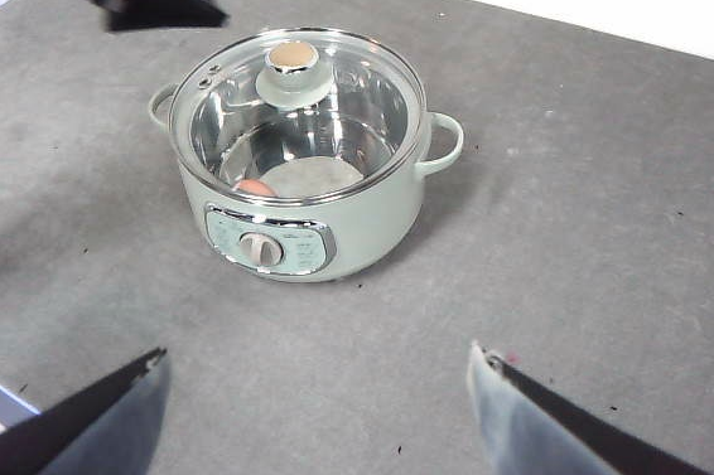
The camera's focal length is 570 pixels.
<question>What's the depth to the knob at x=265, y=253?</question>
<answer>50.0cm</answer>
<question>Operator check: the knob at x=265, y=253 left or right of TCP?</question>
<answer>left</answer>
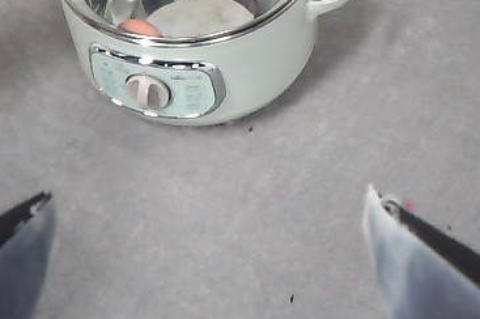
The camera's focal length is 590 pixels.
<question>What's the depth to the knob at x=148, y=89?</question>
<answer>49.1cm</answer>
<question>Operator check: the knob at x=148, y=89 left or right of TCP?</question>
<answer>left</answer>
